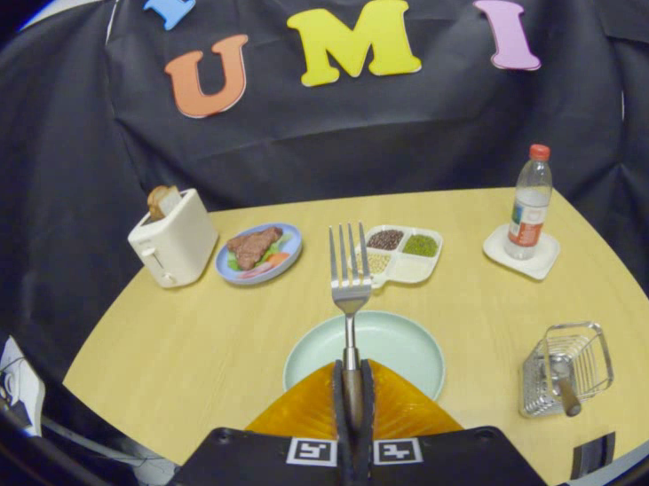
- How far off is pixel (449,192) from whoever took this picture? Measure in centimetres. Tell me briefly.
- In camera coordinates, pixel (449,192) has a depth of 71.7 cm.
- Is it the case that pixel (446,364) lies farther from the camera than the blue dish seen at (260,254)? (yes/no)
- No
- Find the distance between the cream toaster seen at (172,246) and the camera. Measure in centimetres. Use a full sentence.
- The z-distance from the camera to the cream toaster seen at (172,246) is 49.3 cm.
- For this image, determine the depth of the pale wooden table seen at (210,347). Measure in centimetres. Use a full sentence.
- In this image, the depth of the pale wooden table seen at (210,347) is roughly 40.8 cm.
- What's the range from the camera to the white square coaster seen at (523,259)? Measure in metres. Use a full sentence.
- The distance between the lens and the white square coaster seen at (523,259) is 0.420 m.
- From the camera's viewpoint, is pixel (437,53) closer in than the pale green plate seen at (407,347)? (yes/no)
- No
